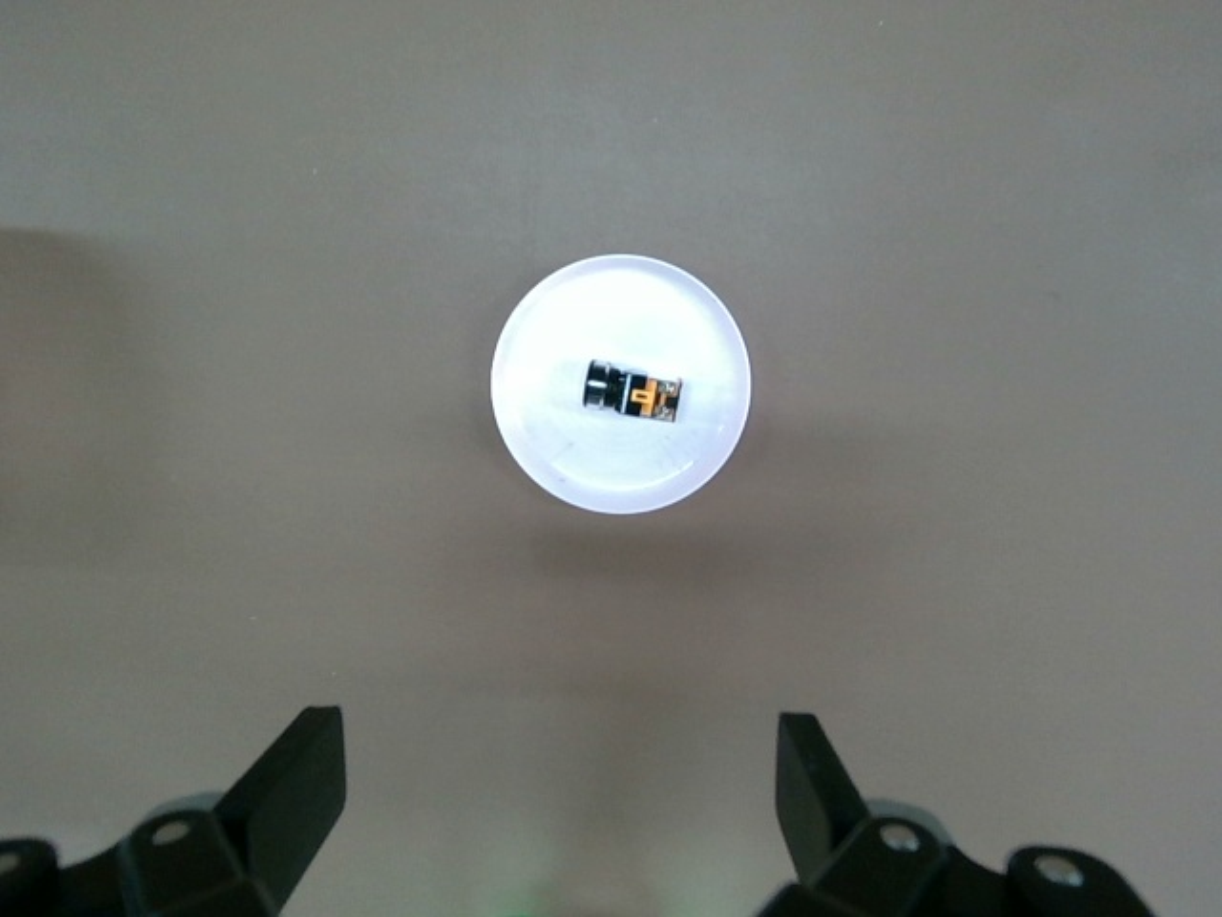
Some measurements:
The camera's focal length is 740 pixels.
Operator: Width across the plate, please.
Robot: 183 mm
Operator: Can you tell how far the plate is from the camera?
Robot: 544 mm
